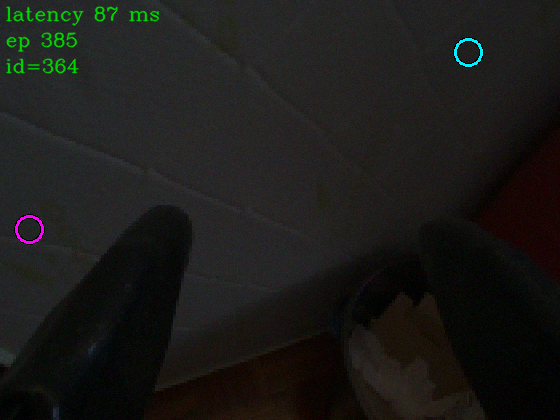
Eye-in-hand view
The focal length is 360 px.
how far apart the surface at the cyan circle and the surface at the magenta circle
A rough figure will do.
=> 40 centimetres
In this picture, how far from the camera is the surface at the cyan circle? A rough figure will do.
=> 31 centimetres
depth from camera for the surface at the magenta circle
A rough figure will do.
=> 28 centimetres
